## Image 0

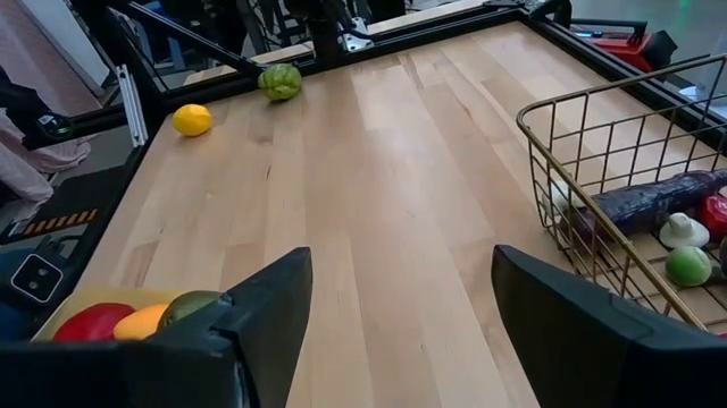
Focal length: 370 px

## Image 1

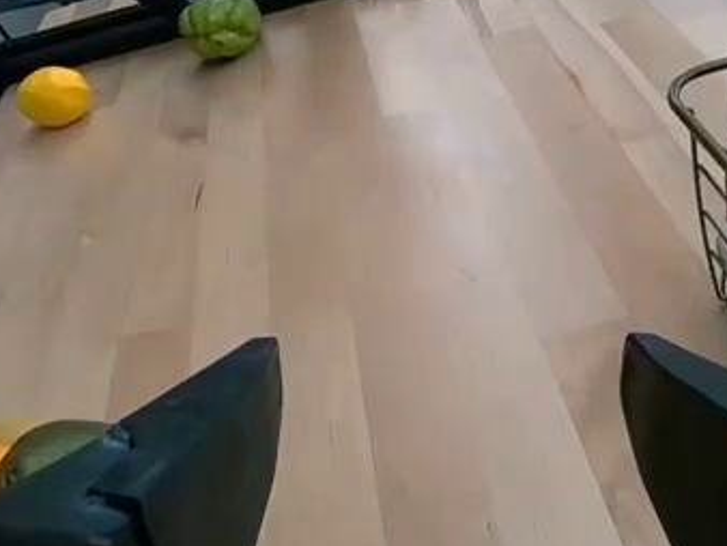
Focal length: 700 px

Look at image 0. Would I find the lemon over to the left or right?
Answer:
left
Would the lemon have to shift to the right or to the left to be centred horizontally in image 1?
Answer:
right
